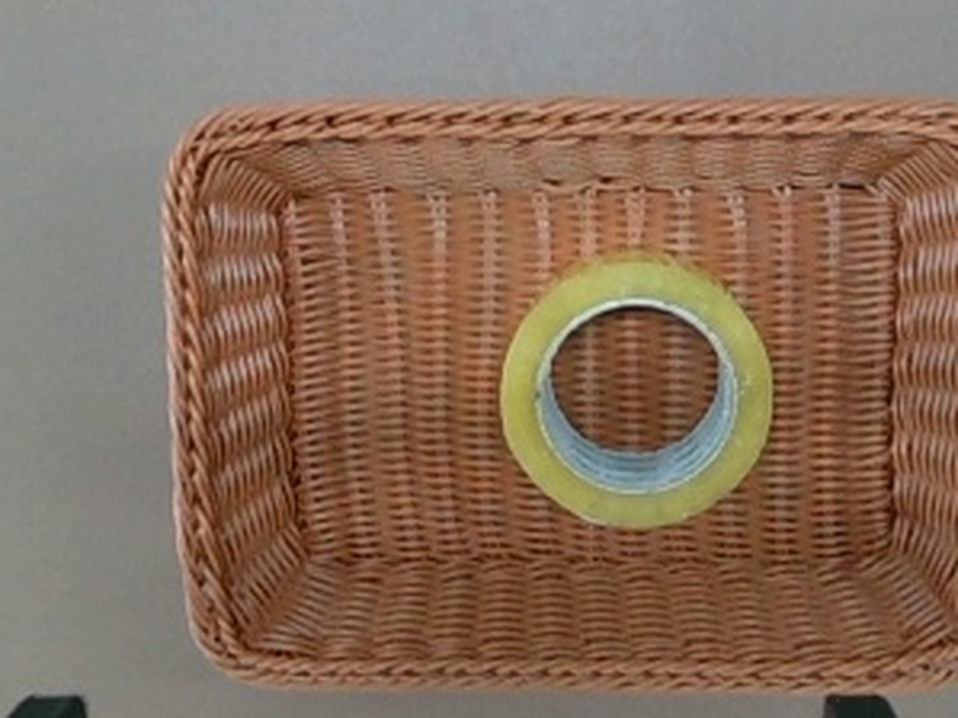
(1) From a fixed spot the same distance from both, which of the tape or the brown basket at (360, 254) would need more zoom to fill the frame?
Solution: the tape
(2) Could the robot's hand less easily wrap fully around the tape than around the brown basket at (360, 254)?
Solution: no
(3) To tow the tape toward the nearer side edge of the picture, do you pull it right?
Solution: yes
